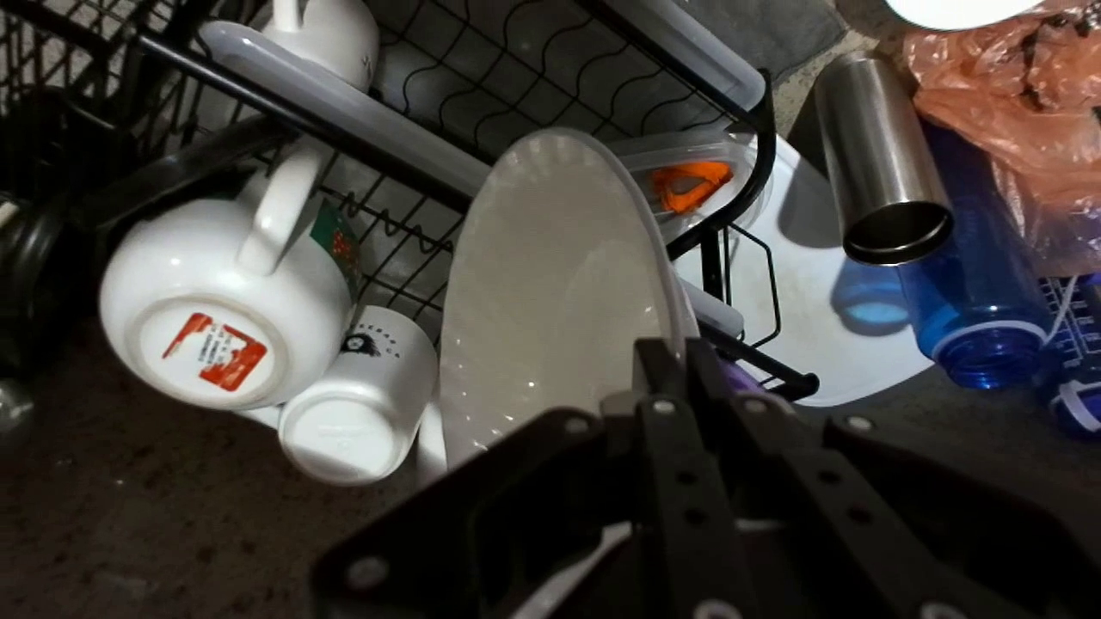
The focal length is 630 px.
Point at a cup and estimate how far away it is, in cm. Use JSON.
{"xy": [227, 291], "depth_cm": 28.7}
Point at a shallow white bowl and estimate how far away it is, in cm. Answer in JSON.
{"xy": [563, 289], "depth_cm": 23.1}
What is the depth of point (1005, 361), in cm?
49.2
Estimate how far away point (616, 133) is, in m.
0.605
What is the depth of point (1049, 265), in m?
0.523
